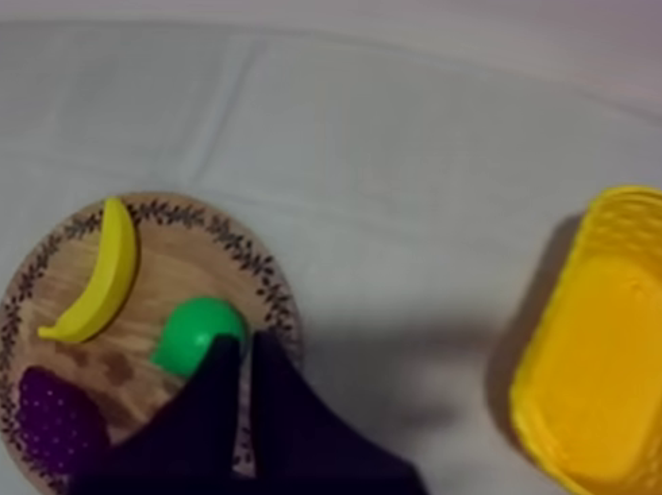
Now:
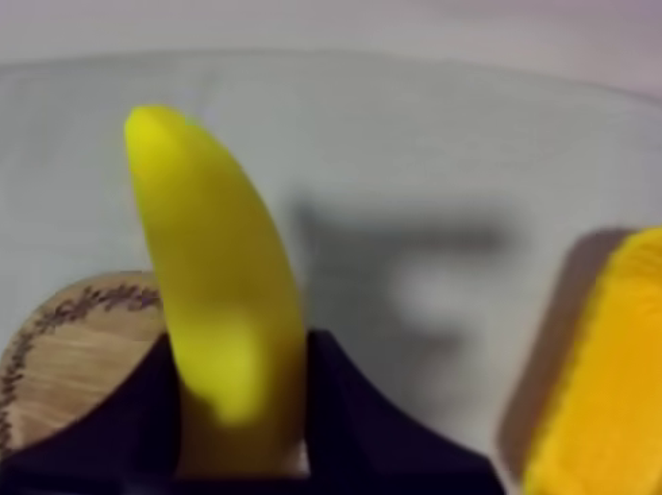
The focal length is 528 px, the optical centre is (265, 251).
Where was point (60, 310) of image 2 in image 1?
[93, 219]
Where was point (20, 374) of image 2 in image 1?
[41, 273]
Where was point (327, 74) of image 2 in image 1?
[364, 57]
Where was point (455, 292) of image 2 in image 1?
[452, 244]
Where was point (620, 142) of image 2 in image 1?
[612, 144]
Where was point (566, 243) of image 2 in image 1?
[555, 218]
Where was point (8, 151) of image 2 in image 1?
[70, 85]
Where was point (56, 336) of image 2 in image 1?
[83, 241]
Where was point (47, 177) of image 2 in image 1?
[103, 109]
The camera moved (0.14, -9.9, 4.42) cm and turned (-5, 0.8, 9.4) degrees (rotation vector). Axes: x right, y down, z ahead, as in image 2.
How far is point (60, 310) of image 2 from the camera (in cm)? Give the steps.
Match in image 1: (93, 219)
Lens distortion: too large to triangulate
Estimated depth ≈ 44.5 cm
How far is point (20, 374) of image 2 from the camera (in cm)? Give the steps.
Match in image 1: (41, 273)
Lens distortion: too large to triangulate
Estimated depth ≈ 44.5 cm
